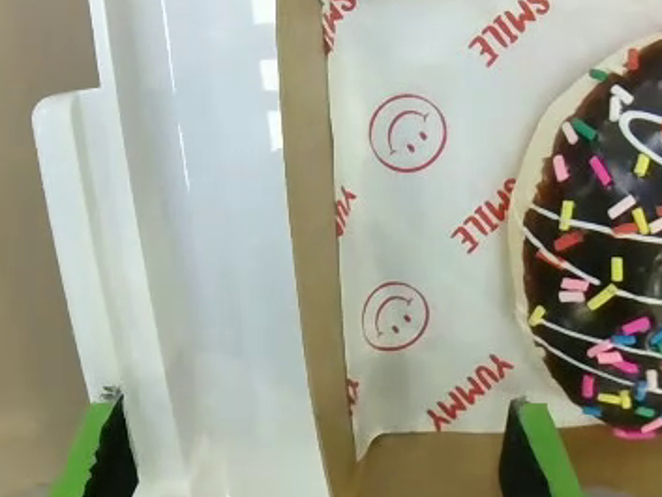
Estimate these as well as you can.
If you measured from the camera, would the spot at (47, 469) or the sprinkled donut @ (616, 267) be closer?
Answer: The sprinkled donut @ (616, 267)
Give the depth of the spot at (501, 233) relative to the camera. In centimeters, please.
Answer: 16.1 centimeters
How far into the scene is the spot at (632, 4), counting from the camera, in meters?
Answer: 0.139 meters
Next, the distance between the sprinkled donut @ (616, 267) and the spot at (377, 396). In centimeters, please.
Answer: 7.4 centimeters
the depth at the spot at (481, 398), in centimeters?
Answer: 17.4 centimeters
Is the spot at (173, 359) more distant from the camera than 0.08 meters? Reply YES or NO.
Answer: YES
